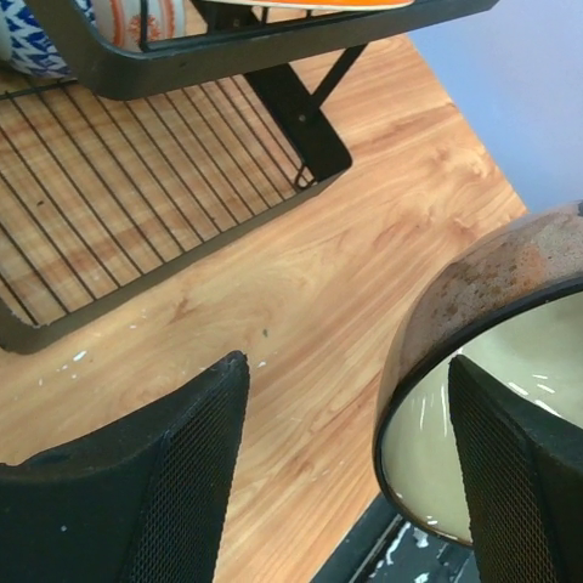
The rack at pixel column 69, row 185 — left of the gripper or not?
Yes.
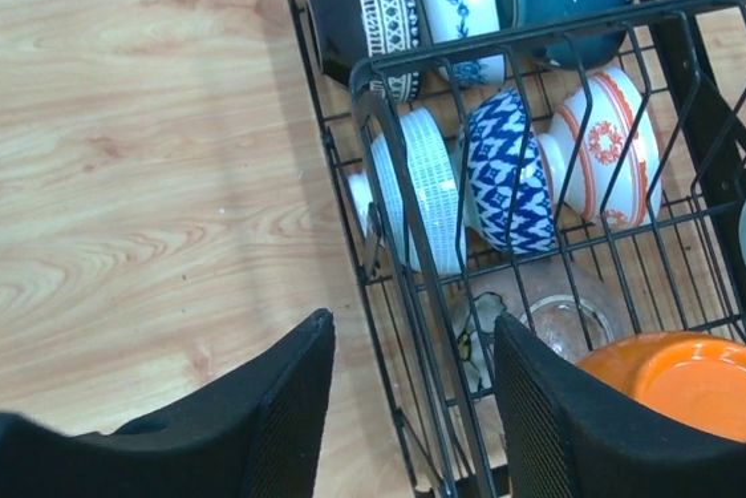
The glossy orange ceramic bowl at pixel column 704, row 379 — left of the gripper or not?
No.
